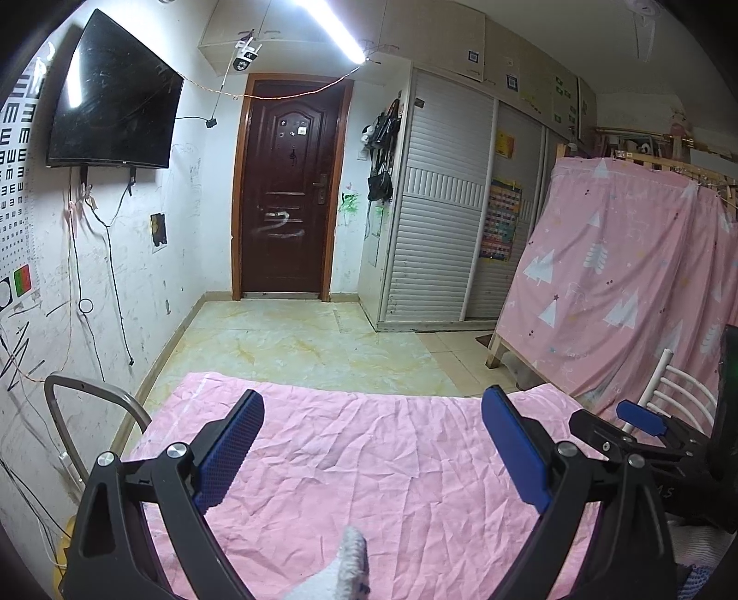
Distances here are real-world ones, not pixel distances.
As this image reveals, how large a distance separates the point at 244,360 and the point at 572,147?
128.47 inches

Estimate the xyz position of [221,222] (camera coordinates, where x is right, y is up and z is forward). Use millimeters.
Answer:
(-1260, 783, 2072)

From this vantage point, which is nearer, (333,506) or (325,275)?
(333,506)

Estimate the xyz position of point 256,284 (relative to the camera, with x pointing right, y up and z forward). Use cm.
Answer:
(-104.3, 27.7, 243.2)

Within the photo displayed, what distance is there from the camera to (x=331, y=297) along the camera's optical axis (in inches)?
103.55

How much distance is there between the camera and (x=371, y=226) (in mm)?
2171

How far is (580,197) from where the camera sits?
121.5 centimetres

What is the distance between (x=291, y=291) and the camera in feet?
8.35

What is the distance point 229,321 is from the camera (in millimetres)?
2017

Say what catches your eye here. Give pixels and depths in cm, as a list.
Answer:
- table (369, 462): 25.6 cm

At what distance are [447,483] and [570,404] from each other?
0.26 meters

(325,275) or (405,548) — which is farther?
(325,275)

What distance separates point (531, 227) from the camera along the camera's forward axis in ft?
7.11

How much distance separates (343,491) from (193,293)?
2307mm

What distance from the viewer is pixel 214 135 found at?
1.72 m

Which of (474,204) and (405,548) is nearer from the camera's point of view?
(405,548)

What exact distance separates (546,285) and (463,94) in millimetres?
1496

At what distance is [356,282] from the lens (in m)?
2.63
